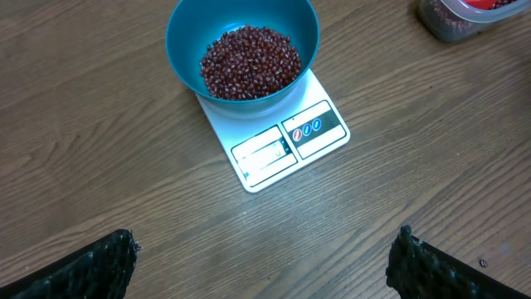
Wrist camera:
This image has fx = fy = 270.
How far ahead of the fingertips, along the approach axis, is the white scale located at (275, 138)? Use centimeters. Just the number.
24.5
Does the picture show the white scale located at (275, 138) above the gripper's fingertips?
yes
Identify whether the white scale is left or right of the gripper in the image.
right
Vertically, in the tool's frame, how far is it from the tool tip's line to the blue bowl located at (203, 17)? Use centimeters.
up by 7.3
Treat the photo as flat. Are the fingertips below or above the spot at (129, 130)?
below
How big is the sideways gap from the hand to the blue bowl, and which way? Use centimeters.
left by 7.8
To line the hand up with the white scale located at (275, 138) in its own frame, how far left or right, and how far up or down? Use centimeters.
right by 1.2, then down by 6.6
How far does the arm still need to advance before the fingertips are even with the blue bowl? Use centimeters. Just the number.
30.2
